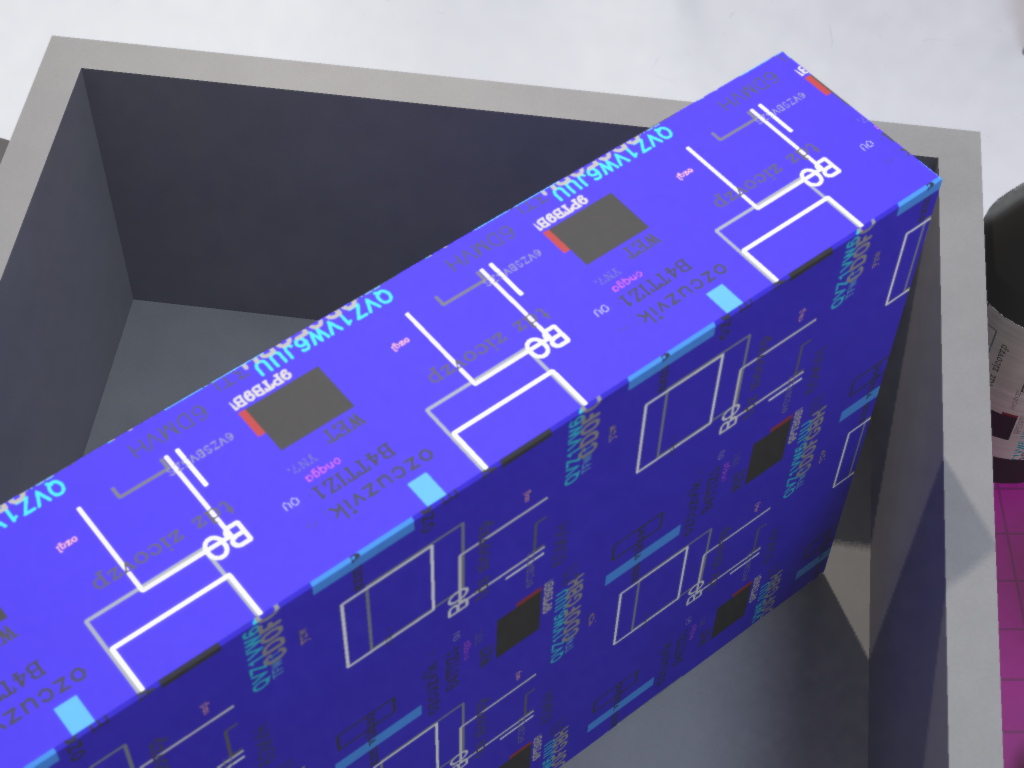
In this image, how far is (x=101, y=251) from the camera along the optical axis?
25.15 inches

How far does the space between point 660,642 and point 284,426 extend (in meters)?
0.187

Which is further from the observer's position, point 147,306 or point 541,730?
point 147,306

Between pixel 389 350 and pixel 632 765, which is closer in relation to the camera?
pixel 389 350

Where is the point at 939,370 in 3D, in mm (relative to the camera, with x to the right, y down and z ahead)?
(123, -4, 532)

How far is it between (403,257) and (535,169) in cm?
6.8

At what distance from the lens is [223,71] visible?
59.4 cm

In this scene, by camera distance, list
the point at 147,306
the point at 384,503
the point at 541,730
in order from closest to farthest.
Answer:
the point at 384,503, the point at 541,730, the point at 147,306

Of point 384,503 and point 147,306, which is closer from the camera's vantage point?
point 384,503

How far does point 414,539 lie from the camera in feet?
1.344

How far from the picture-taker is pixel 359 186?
622mm

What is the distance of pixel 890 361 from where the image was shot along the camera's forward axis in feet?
2.071

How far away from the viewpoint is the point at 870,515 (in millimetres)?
637

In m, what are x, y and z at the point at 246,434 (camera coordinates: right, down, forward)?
(-0.060, 0.011, 0.415)

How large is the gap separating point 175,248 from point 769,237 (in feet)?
0.906

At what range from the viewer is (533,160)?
23.67 inches

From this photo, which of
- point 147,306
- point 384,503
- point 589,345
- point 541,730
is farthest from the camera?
point 147,306

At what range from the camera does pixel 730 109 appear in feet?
1.575

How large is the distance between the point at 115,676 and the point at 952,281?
285 mm

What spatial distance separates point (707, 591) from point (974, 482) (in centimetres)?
9.3

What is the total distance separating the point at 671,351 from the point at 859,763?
208 mm

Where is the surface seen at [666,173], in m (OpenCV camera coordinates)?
(0.039, -0.053, 0.466)

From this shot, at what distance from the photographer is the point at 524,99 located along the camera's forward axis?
1.932 ft
